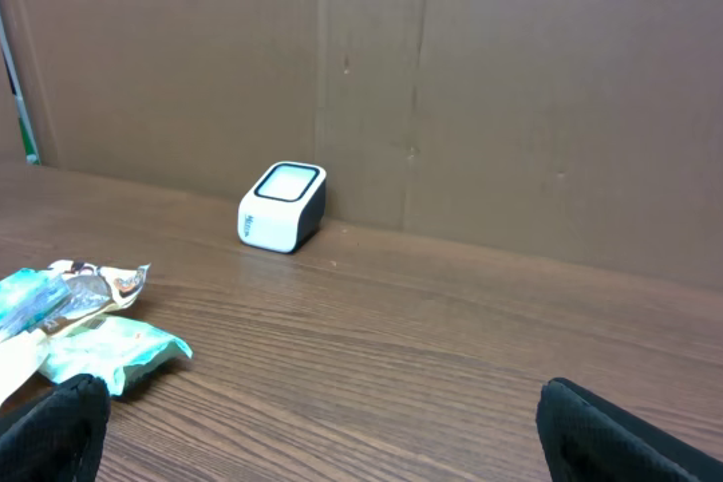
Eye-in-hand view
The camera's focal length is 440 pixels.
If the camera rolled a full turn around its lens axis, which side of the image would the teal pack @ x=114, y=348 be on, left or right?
Left.
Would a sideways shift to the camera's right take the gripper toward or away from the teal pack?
Away from.
